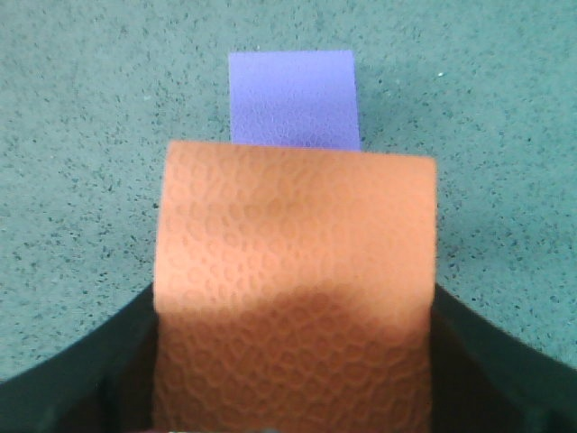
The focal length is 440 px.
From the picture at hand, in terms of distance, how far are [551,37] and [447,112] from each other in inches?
3.42

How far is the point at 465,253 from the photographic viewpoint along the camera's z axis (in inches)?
10.13

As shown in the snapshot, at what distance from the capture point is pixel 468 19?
286 millimetres

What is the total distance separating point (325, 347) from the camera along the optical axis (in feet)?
0.303

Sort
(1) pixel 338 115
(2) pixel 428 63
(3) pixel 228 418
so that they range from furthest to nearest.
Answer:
(2) pixel 428 63
(1) pixel 338 115
(3) pixel 228 418

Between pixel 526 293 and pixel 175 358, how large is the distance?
22.7 cm

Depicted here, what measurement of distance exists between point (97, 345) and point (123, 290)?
0.182m

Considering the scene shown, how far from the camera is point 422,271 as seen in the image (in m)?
0.096

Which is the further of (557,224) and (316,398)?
(557,224)

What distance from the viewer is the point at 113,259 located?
252 millimetres

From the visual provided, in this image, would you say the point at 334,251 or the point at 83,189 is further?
the point at 83,189

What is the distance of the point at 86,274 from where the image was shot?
0.822 ft

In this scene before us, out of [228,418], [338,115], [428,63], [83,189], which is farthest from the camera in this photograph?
[428,63]

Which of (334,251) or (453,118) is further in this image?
(453,118)

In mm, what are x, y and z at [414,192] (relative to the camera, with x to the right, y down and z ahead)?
(27, -1, 97)

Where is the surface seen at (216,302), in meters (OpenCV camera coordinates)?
(-0.015, 0.022, 0.092)

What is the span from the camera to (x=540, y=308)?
0.252m

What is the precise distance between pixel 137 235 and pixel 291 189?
0.183 metres

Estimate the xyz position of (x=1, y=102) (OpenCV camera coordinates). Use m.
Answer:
(-0.174, -0.057, 0.269)

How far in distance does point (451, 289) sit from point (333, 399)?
0.598 ft

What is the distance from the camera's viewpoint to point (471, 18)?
0.286 metres

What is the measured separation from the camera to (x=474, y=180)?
0.266m

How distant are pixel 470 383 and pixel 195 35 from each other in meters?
0.259
